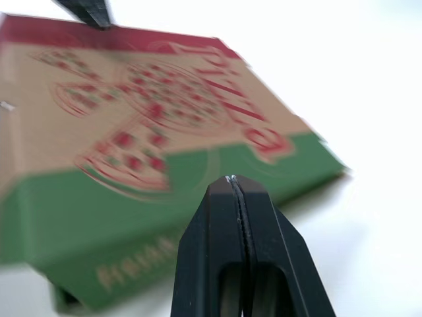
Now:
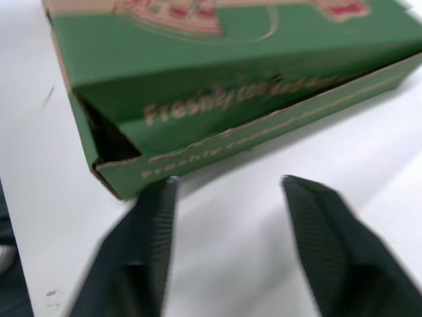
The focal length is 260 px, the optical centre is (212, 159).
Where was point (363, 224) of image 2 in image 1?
on the gripper
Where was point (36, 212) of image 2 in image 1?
out of view
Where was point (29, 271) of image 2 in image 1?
out of view
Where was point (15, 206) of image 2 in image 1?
out of view
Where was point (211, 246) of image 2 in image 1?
out of view
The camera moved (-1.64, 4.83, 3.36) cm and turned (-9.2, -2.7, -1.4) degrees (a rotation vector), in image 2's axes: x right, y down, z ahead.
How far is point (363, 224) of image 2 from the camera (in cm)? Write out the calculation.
Same point in image 1: it moves with the camera, so can't triangulate
Depth by eye ≈ 6.8 cm
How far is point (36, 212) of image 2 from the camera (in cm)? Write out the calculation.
Same point in image 1: out of view, so can't triangulate
Depth by eye ≈ 14.0 cm
